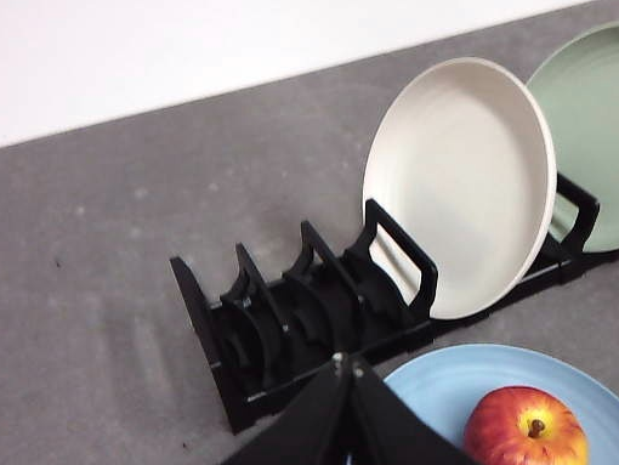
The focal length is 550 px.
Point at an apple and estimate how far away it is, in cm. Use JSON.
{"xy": [523, 434], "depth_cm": 31.7}
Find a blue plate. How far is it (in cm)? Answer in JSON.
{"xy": [442, 383], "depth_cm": 40.2}
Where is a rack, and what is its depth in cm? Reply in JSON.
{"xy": [261, 330], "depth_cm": 43.8}
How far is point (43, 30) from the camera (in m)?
0.660
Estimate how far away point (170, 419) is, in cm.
40.8
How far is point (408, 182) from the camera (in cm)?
48.7
